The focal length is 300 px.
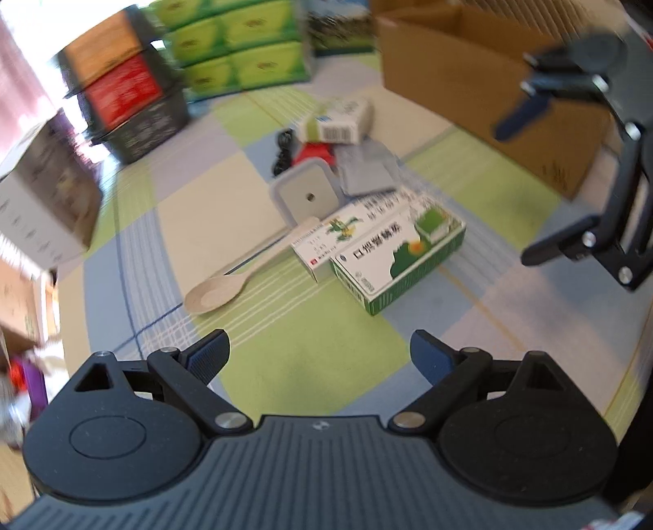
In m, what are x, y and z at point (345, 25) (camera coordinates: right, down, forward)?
(0.049, -0.456, 0.464)

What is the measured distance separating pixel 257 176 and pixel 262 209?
58 mm

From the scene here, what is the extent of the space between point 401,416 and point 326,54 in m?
0.654

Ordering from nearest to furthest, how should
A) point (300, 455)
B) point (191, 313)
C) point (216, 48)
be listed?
point (300, 455), point (191, 313), point (216, 48)

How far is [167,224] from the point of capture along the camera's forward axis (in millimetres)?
348

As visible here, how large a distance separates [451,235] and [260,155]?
267 mm

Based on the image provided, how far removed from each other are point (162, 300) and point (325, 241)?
0.604ft

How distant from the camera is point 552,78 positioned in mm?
128

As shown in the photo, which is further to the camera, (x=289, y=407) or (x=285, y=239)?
(x=285, y=239)

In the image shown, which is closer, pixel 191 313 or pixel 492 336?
pixel 492 336

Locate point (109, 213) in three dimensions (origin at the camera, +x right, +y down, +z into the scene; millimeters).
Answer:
(-331, -73, 390)

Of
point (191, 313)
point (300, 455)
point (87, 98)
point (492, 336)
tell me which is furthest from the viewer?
point (87, 98)

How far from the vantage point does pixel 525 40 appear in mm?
309

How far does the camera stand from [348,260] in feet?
0.814

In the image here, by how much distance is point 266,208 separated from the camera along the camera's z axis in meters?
0.332

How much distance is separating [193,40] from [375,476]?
60.3cm

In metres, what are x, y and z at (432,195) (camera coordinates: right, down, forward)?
(0.120, -0.068, 0.305)

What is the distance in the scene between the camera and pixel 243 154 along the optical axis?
1.290ft

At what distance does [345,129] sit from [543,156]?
9.17 inches

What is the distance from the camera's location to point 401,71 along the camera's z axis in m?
0.372

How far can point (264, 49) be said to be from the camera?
0.421 metres

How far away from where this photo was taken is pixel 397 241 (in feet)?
0.814
